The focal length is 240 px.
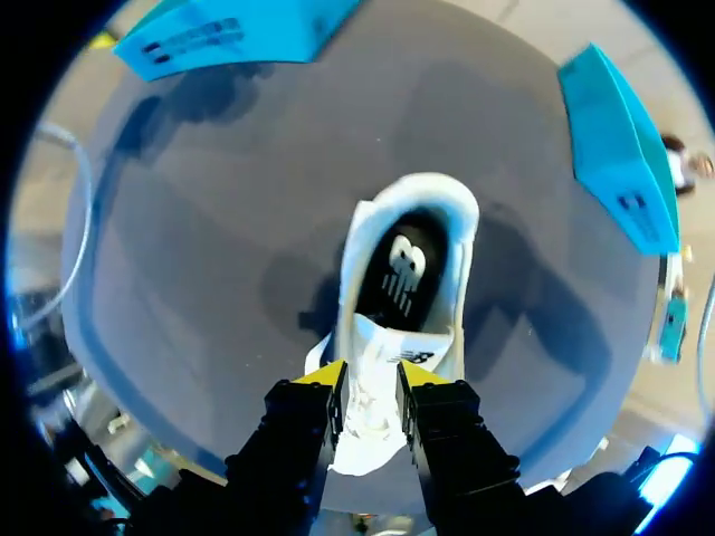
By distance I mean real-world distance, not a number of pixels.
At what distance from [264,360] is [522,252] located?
1.035 feet

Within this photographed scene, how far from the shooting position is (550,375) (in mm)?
263

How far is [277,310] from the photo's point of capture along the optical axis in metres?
0.22

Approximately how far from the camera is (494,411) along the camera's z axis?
0.835 ft

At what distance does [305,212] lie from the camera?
0.21 metres

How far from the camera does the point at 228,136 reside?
194 mm

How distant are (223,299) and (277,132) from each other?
0.18 m

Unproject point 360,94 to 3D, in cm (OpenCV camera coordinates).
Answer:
(-1.5, -20.1, 20.5)

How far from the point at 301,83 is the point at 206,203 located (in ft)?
0.57

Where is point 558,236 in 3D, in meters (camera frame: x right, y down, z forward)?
(0.250, -0.053, 0.245)

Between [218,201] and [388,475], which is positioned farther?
[388,475]

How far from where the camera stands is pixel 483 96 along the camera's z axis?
22.0 cm

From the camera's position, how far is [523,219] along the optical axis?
23.6 centimetres

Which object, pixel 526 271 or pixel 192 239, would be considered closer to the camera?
pixel 192 239

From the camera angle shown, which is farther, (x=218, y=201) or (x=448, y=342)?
(x=218, y=201)

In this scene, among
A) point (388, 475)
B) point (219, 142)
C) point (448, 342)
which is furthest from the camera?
point (388, 475)

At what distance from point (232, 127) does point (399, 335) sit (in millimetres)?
274

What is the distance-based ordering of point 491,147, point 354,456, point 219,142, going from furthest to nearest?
point 491,147 → point 219,142 → point 354,456

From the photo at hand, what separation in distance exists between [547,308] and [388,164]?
0.889 ft

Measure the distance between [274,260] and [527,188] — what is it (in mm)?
305

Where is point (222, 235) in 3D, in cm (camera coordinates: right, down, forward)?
(-15.5, -4.1, 20.4)

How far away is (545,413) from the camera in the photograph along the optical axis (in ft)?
0.89

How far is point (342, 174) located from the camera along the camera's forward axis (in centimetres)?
21.2
